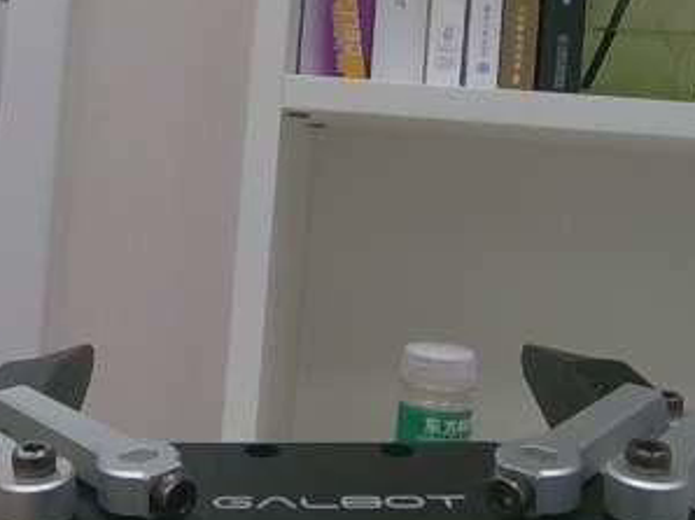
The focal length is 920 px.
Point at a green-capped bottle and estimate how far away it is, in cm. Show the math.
Pixel: (434, 392)
Edges: (402, 392), (474, 392)
Size in pixels = 474 − 402 = 72 px
True size ≈ 3.8 cm
Distance from the camera = focal length × true size / size in pixels = 920 × 3.8 / 72 = 48.6 cm
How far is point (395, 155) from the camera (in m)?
0.708
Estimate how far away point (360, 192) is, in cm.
71.1
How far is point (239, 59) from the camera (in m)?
0.737
